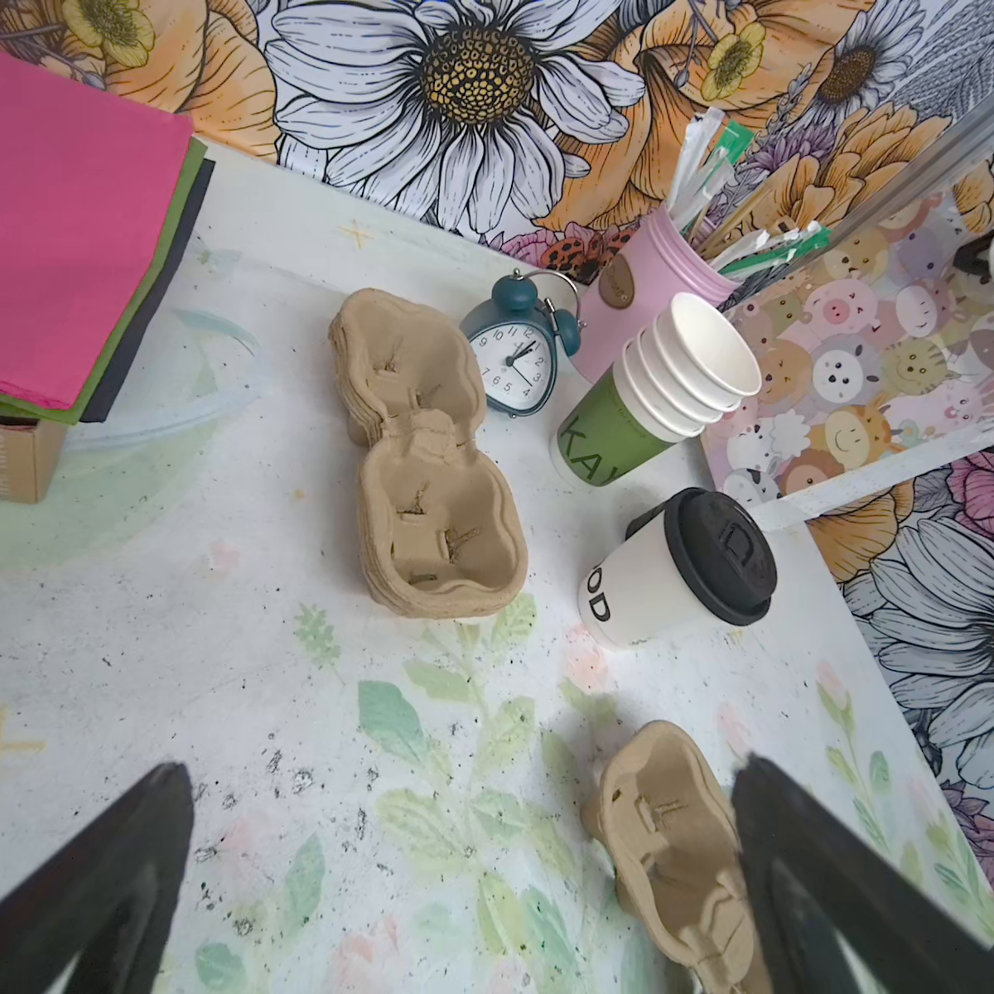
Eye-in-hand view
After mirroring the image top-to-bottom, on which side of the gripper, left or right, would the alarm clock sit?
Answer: Right
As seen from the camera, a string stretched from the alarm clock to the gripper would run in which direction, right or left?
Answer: Left
